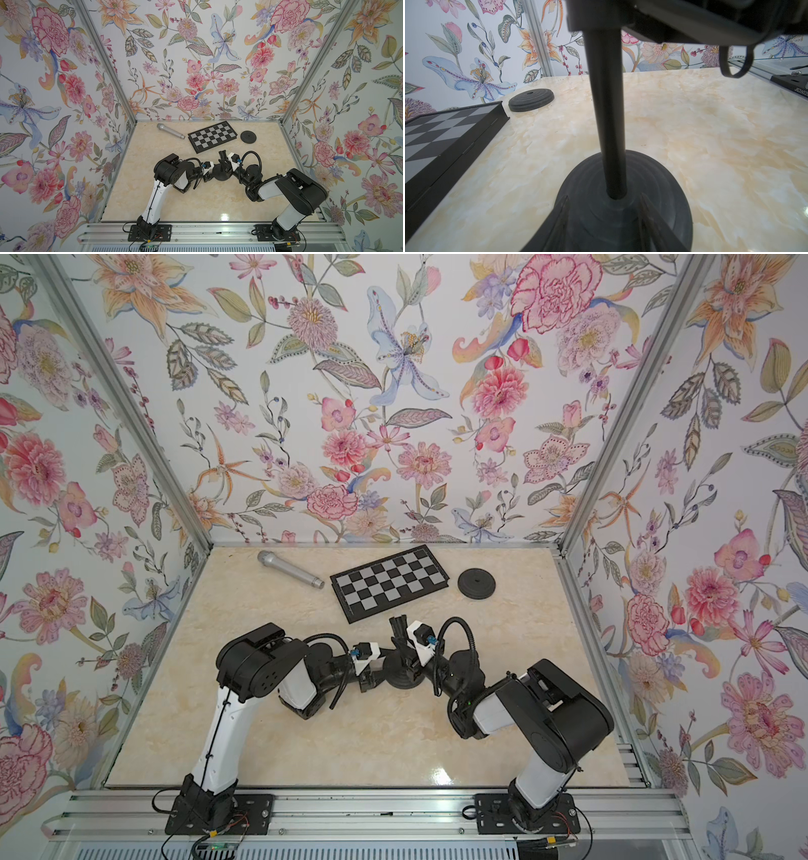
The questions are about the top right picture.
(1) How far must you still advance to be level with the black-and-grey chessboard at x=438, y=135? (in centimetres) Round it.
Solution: about 11 centimetres
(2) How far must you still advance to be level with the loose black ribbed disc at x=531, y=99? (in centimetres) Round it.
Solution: about 27 centimetres
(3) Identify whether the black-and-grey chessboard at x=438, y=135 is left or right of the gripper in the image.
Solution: left
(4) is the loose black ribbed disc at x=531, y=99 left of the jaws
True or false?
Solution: true
